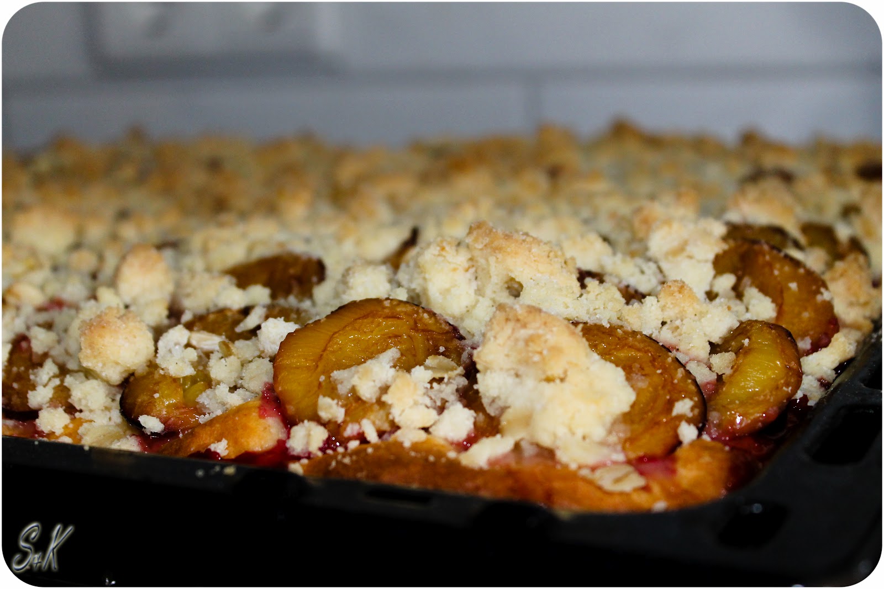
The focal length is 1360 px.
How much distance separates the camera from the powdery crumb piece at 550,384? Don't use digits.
twenty-six centimetres
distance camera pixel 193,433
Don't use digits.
twenty-eight centimetres
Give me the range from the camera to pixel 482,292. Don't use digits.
thirty-one centimetres
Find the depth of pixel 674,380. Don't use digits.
twenty-seven centimetres
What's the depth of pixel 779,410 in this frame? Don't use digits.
twenty-eight centimetres
